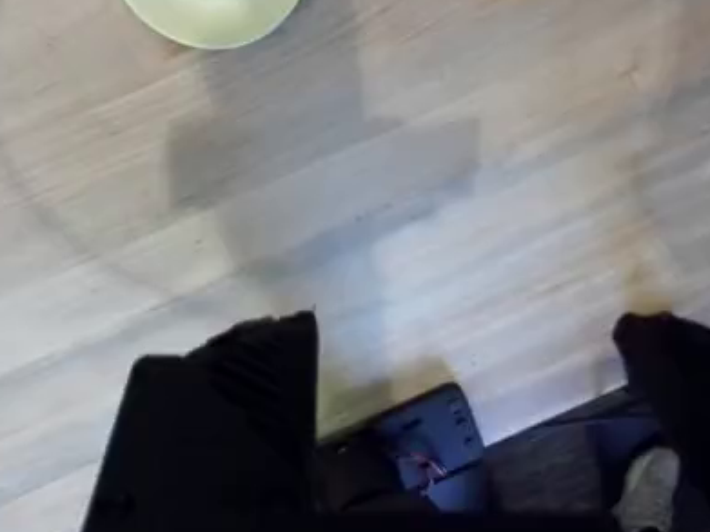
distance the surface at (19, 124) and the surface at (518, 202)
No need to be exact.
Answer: 324 mm
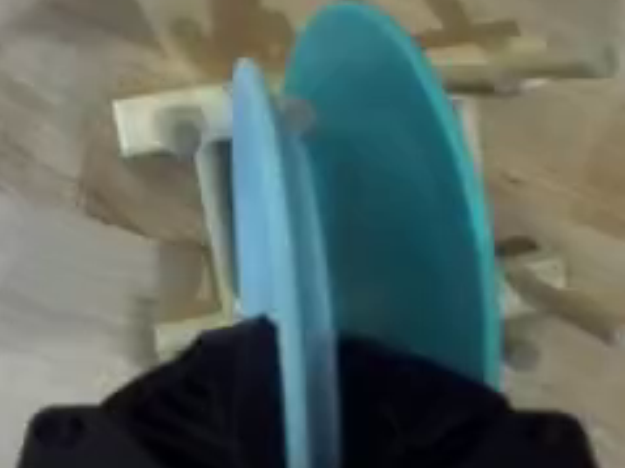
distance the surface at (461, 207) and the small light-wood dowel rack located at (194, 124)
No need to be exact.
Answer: 96 mm
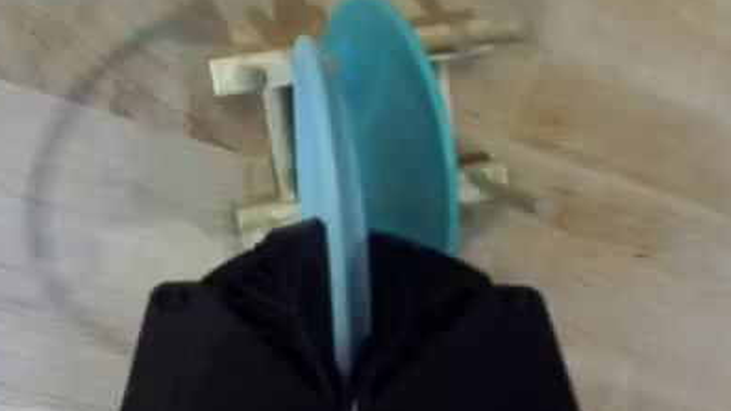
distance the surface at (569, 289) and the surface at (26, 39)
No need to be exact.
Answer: 283 mm
